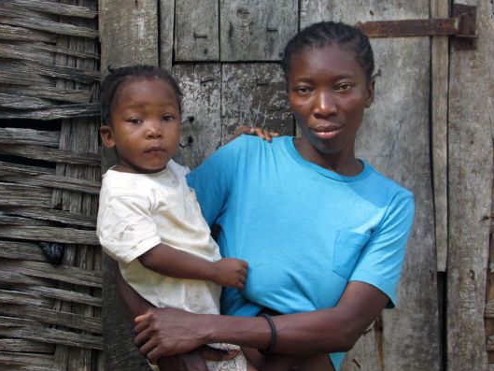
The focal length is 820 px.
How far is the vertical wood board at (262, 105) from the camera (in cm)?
327.9
